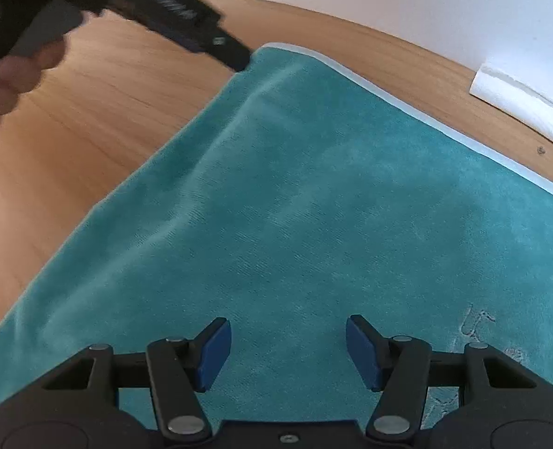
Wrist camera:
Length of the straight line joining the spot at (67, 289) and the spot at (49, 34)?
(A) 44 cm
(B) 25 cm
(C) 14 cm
(C)

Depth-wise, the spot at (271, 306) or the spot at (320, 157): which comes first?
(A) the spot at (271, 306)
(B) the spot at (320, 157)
(A)

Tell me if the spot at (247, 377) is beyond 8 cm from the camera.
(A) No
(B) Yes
(B)

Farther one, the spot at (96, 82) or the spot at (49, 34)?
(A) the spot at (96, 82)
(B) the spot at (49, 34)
(A)

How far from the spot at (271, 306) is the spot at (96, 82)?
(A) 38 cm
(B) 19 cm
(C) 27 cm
(C)

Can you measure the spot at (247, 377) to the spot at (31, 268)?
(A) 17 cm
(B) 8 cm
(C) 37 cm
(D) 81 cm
(A)

